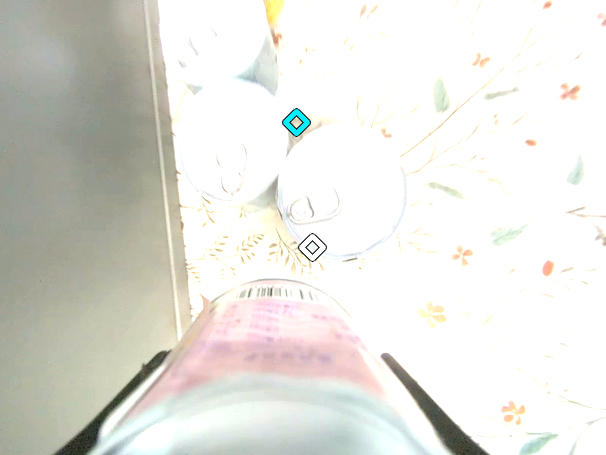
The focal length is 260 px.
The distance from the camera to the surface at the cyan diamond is 219 mm.
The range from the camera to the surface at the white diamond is 155 mm.
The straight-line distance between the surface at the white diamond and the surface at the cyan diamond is 116 mm.
